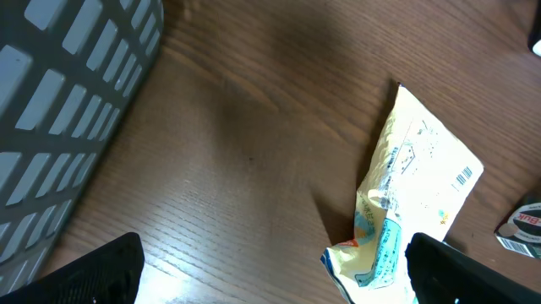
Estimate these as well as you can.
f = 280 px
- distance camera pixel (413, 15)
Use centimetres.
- Roughly 31 centimeters
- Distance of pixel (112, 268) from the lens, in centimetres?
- Roughly 8 centimeters
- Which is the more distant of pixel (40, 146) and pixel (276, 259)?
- Pixel (276, 259)
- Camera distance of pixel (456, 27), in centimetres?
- Roughly 32 centimeters
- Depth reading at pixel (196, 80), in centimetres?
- Roughly 26 centimeters
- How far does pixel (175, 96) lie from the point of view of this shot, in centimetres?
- Roughly 26 centimeters
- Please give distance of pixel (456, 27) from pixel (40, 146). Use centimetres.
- Roughly 40 centimeters
